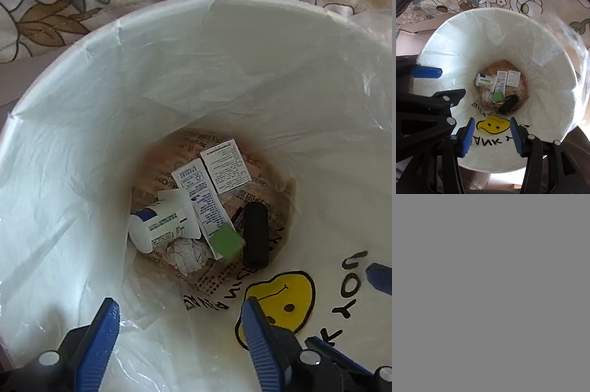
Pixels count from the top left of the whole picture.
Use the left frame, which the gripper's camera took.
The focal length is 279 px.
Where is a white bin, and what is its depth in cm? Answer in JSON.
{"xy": [71, 152], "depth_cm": 12.1}
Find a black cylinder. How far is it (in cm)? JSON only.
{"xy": [256, 234], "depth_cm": 34.7}
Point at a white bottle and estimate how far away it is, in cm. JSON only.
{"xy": [157, 227], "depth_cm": 30.9}
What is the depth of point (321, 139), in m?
0.194
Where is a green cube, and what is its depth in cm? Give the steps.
Location: (228, 243)
Edges: (216, 231), (238, 253)
Apparent size = √((238 - 216)² + (253 - 231)²) = 31 px
Physical size ≈ 3.8 cm
Distance = focal length × physical size / apparent size = 279 × 3.8 / 31 = 34.2 cm
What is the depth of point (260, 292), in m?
0.300
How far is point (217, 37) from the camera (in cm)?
8.7
